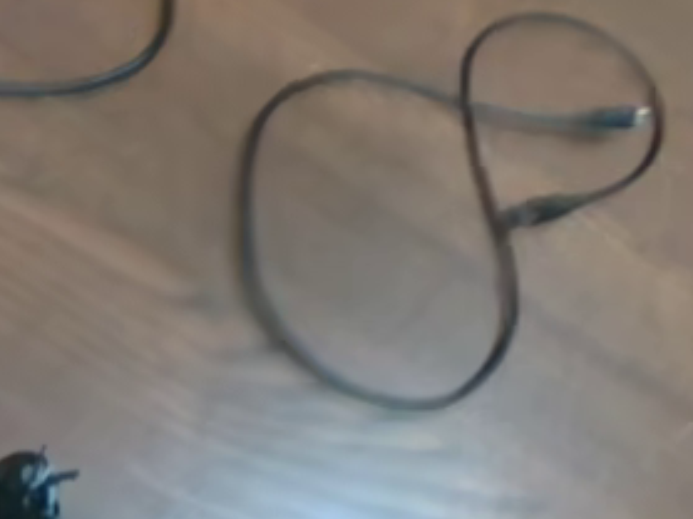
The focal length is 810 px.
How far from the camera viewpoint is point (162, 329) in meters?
0.360

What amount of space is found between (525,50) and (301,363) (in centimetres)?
24.4

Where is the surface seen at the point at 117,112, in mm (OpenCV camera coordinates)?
(-106, -69, 393)

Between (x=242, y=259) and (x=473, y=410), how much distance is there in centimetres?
12.9

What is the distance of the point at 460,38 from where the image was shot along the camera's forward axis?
471 mm

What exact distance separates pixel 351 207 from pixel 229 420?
11.9 centimetres

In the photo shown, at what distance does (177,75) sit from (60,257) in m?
0.108

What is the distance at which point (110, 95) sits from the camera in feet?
1.296

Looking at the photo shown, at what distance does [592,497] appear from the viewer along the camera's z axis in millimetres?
380

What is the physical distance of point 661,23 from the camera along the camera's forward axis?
529 millimetres

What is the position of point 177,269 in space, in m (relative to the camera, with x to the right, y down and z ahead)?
(-0.073, 0.004, 0.371)

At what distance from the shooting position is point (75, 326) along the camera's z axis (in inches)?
13.81

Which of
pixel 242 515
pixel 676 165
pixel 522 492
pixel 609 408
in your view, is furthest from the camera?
pixel 676 165

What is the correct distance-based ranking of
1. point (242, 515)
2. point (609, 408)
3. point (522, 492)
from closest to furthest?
point (242, 515), point (522, 492), point (609, 408)

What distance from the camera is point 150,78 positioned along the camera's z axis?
1.326 ft

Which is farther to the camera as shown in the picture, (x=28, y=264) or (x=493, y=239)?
(x=493, y=239)

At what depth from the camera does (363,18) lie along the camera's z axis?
0.456 metres

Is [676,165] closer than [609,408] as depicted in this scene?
No

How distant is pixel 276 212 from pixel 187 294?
0.191ft

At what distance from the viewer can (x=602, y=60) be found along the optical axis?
49.7 cm

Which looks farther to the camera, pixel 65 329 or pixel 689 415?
pixel 689 415

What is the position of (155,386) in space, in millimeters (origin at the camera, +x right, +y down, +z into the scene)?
(-77, 52, 350)

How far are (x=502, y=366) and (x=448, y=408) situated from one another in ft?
0.123
